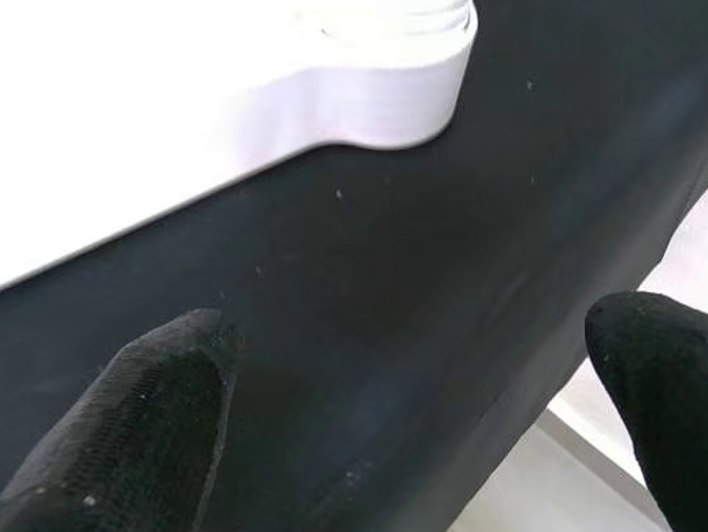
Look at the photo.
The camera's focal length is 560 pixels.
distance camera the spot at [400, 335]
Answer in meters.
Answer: Measured from the camera, the spot at [400, 335] is 0.163m away.
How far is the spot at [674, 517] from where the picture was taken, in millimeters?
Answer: The distance from the camera to the spot at [674, 517] is 75mm.
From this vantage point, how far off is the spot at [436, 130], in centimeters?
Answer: In camera coordinates, the spot at [436, 130] has a depth of 20.4cm.
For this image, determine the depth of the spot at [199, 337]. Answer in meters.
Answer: The camera is separated from the spot at [199, 337] by 0.087m.
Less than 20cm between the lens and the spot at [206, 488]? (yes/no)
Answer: yes
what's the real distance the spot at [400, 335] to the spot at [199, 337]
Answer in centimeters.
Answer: Straight-line distance, the spot at [400, 335] to the spot at [199, 337]: 8.5cm.
